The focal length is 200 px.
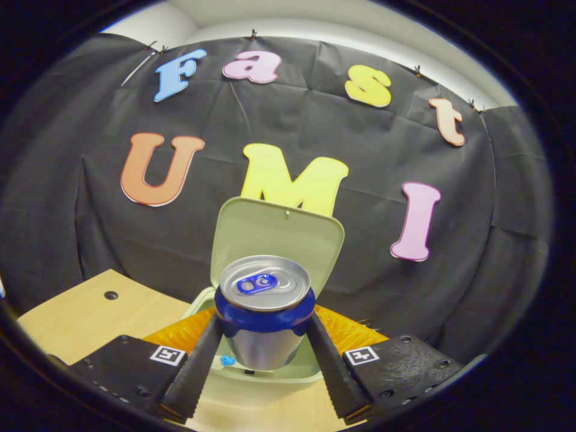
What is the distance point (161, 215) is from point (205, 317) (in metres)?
0.574

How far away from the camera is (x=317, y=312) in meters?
0.124

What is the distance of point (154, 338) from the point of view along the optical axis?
2.57 inches

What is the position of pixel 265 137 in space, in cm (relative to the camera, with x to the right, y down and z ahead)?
(-6.8, -29.3, 57.9)

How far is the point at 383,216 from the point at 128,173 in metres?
0.907

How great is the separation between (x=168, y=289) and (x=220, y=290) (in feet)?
2.125

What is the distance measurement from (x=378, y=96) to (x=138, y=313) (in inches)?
47.14

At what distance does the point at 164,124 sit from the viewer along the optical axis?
0.526 m

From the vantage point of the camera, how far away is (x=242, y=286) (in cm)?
10.3

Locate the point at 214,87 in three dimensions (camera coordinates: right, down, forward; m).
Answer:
(-0.259, -0.564, 0.532)

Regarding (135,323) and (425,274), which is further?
(425,274)

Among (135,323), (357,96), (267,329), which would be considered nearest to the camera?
(267,329)

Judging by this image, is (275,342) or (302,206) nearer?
(275,342)

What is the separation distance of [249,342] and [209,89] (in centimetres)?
82.5

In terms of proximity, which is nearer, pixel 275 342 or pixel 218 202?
pixel 275 342

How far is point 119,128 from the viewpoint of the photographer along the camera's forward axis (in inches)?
17.88

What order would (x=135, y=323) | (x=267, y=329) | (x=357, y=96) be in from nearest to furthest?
(x=267, y=329) → (x=135, y=323) → (x=357, y=96)

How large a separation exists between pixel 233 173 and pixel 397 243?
0.595 meters

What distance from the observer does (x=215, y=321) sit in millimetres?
104

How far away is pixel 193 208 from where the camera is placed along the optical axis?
1.853ft

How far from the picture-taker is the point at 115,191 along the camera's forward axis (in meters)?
0.485

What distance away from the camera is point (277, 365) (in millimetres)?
116

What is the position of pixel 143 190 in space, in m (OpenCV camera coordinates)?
(-0.496, -0.107, 0.521)
